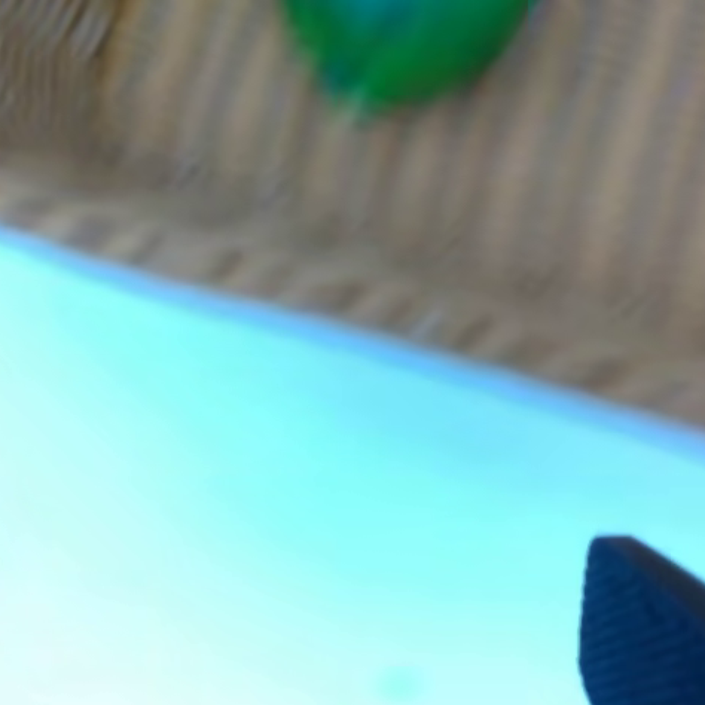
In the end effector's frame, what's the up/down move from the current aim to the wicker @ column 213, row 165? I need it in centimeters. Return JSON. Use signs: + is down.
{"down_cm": -2.4}
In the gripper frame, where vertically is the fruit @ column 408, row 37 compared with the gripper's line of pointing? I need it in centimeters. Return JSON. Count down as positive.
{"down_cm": -6.0}
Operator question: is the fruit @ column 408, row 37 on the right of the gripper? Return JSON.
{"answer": true}
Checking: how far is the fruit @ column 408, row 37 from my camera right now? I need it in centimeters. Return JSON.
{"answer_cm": 22.5}
